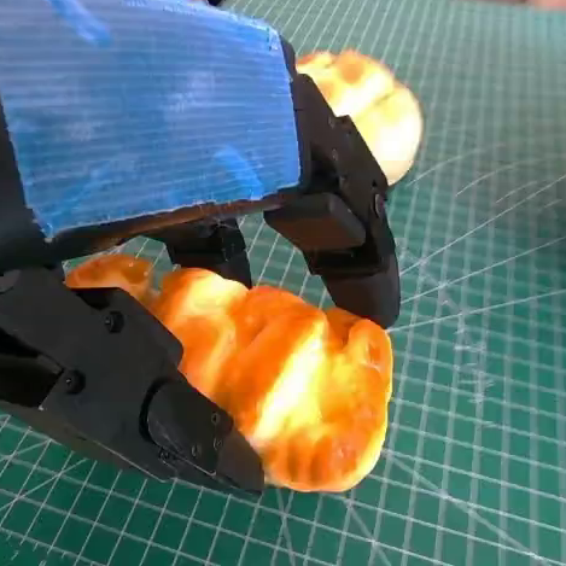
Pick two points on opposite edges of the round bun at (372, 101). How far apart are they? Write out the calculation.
Actual size: about 6.4 cm
Endpoints: (334, 53), (415, 157)
Apparent size = sqrt((415 - 334)^2 + (157 - 53)^2) = 132 px
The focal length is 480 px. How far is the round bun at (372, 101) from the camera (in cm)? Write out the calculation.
Depth = focal length * actual size / apparent size = 480 * 6.4 / 132 = 23.3 cm
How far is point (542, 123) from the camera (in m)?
0.28
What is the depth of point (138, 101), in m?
0.06
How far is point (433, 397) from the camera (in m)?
0.17
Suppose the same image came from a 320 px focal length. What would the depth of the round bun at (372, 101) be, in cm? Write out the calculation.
Depth = focal length * actual size / apparent size = 320 * 6.4 / 132 = 15.5 cm
